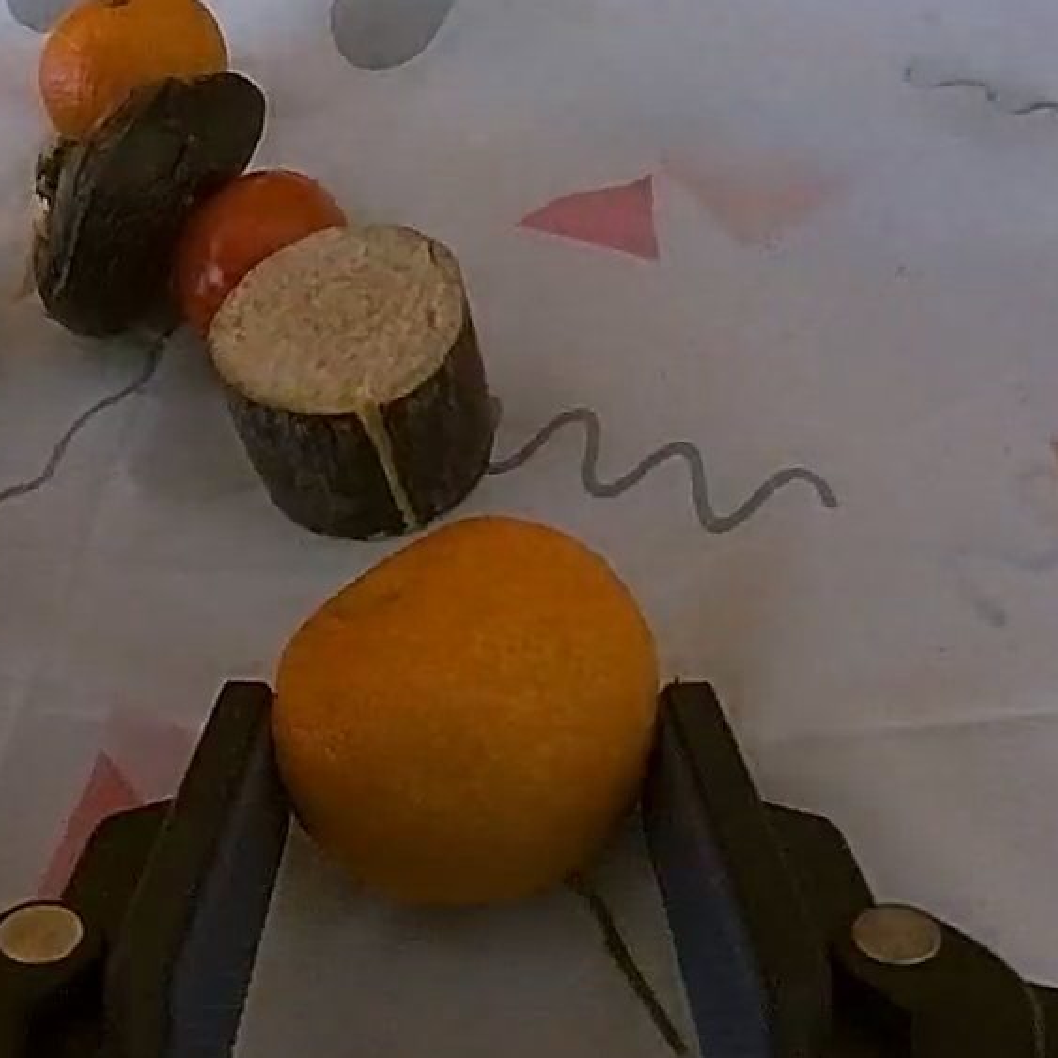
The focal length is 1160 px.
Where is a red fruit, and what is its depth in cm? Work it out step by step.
Position in the image: (254, 218)
Edges: (173, 290), (315, 181)
Apparent size = √((315 - 173)² + (290 - 181)²) = 179 px
Real size ≈ 2.7 cm
Depth = focal length × real size / apparent size = 1160 × 2.7 / 179 = 17.5 cm
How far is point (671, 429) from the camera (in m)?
0.156
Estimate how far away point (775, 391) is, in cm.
15.8
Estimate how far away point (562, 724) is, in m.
0.102
